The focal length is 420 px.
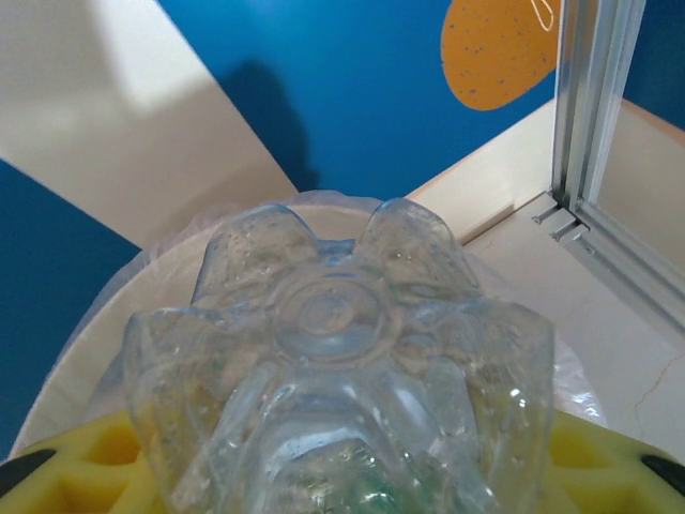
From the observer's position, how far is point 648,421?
36.3 cm

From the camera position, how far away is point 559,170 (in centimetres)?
47.5

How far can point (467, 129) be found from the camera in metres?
0.379

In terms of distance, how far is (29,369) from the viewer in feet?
1.179

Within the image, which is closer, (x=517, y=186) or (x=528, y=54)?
(x=528, y=54)

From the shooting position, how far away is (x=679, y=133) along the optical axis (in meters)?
0.345

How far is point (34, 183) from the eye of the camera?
251 mm

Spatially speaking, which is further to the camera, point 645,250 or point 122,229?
point 645,250

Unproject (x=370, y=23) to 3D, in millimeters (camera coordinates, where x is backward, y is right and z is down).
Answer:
(-271, 20, -151)

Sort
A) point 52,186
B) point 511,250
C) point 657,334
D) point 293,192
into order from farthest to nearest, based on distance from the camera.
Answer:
point 511,250
point 657,334
point 293,192
point 52,186

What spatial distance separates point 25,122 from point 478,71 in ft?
1.028

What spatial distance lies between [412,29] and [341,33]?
5.3 centimetres

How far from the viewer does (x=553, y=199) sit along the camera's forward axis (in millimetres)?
507

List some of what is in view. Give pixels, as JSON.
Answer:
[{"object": "clear plastic bottle", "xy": [343, 375]}]

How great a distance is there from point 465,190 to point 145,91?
0.320m

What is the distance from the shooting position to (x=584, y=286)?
0.438 m

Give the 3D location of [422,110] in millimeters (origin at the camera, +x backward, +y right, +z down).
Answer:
(-341, 66, -119)

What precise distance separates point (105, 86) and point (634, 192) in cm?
48.0
